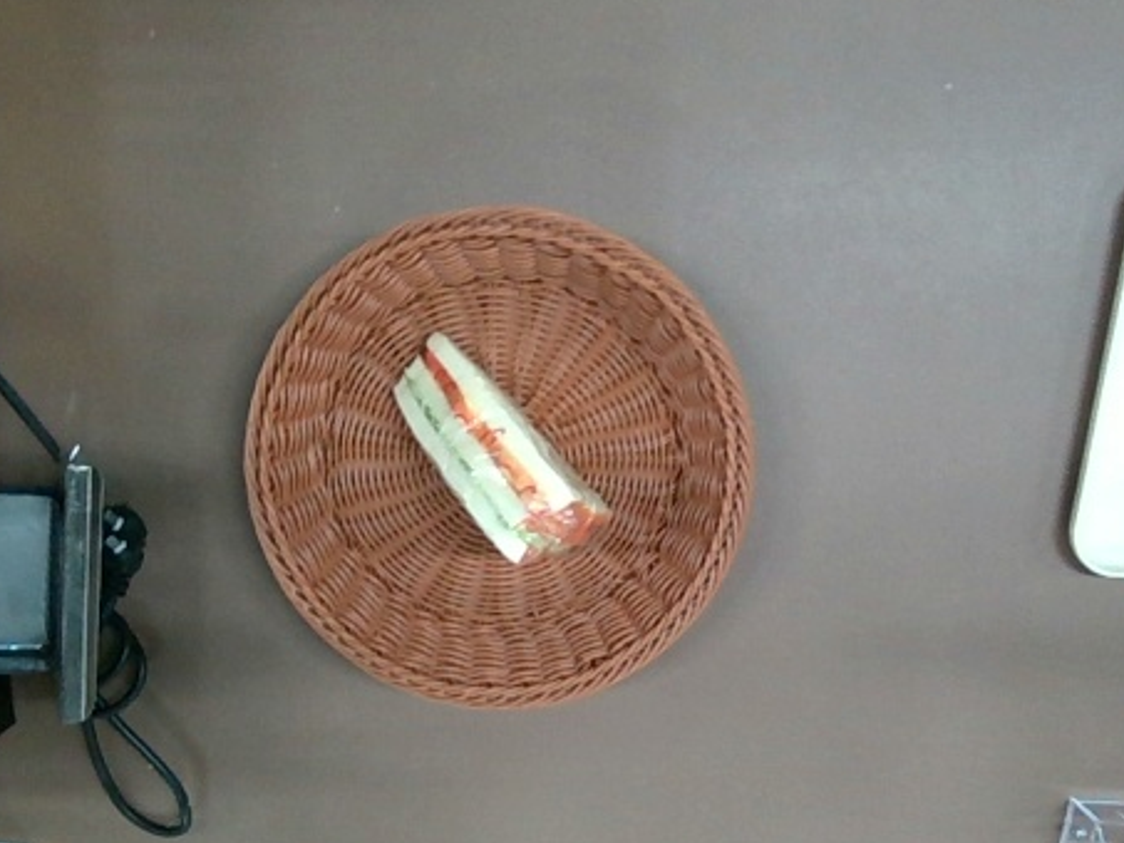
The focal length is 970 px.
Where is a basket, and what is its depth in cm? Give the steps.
Location: (594, 338)
Opposite edges: (246, 458), (750, 458)
Span in the image = 750 - 246 = 504 px
Actual span ≈ 29.3 cm
Distance from the camera = focal length · actual span / span in the image = 970 · 29.3 / 504 = 56.4 cm
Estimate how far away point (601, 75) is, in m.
0.561
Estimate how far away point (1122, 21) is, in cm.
56.6
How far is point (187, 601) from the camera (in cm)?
62.5
